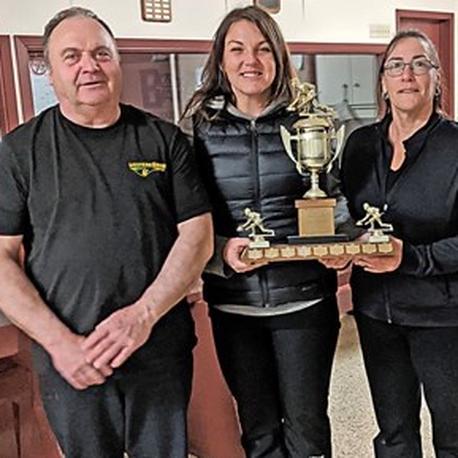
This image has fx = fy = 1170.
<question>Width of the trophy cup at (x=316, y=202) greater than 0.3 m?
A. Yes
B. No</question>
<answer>A.</answer>
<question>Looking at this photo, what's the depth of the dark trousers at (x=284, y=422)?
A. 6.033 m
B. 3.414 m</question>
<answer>B.</answer>
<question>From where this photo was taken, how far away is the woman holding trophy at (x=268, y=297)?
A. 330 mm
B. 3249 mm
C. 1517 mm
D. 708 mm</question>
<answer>B.</answer>
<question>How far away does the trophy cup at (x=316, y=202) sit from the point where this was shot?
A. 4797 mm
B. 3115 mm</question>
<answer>B.</answer>
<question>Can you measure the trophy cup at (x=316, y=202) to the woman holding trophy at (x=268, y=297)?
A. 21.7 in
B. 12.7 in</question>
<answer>B.</answer>
